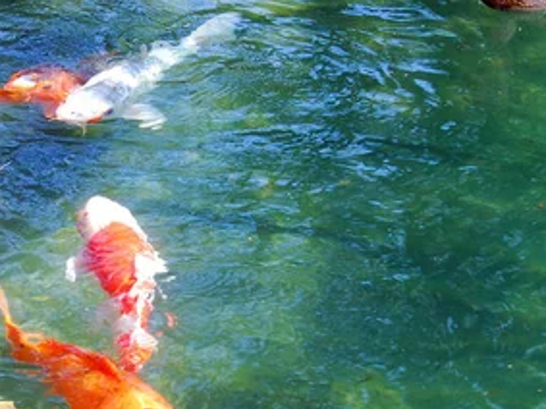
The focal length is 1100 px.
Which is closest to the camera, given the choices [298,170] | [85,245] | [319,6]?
[85,245]

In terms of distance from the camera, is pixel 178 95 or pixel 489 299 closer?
pixel 489 299

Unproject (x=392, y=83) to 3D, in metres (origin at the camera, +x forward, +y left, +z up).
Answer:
(6.64, -0.73, 0.73)

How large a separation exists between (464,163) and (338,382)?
183cm

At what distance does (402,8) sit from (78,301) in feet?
11.6

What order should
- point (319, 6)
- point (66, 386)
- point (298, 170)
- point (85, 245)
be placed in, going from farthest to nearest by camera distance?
point (319, 6) → point (298, 170) → point (85, 245) → point (66, 386)

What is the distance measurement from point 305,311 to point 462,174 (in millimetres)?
1383

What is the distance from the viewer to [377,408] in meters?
4.43

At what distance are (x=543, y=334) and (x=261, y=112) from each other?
7.57ft

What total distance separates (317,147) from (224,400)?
1981mm

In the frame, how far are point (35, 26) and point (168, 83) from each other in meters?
1.19

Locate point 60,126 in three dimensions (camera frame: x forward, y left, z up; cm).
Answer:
(624, 120, 44)

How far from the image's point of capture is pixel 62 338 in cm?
479

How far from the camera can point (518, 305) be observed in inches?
193

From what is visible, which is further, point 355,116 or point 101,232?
point 355,116

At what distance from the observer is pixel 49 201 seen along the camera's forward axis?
18.6 feet

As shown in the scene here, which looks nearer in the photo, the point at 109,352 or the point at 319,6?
the point at 109,352

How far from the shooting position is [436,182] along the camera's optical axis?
18.9 feet

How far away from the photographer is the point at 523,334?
4751 mm

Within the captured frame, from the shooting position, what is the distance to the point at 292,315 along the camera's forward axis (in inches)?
194

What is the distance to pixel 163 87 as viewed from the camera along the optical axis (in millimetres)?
6573

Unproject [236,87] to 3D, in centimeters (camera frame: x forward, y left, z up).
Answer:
(659, 22, 70)

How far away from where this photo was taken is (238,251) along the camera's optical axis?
5299 mm
